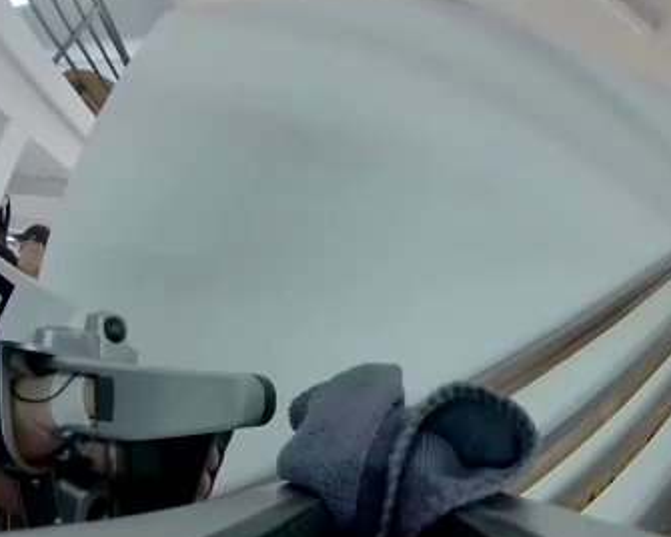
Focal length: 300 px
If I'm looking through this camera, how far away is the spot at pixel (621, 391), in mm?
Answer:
433 millimetres.
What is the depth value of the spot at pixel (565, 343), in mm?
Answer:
432 millimetres.
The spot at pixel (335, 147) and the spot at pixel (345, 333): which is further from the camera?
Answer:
The spot at pixel (335, 147).
